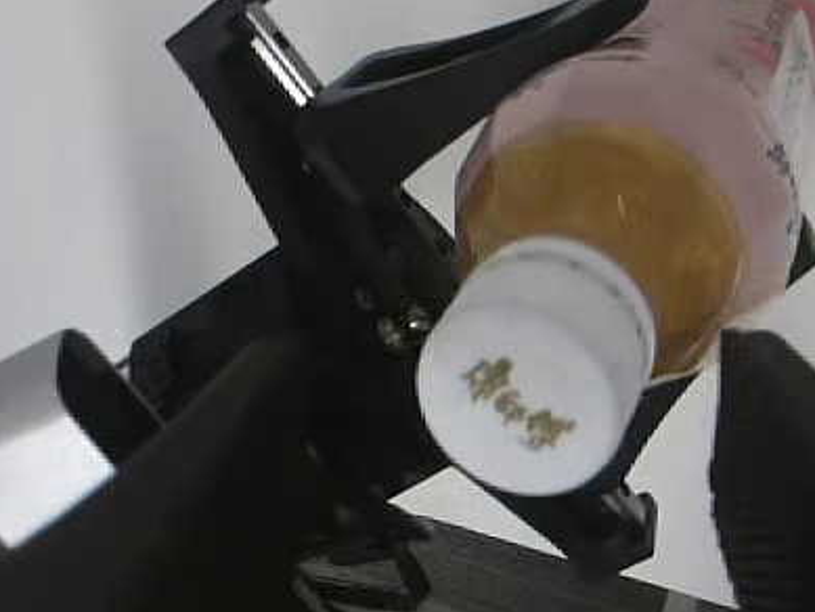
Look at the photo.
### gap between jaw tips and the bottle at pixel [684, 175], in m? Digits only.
0.040

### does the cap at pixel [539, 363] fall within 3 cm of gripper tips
Yep.

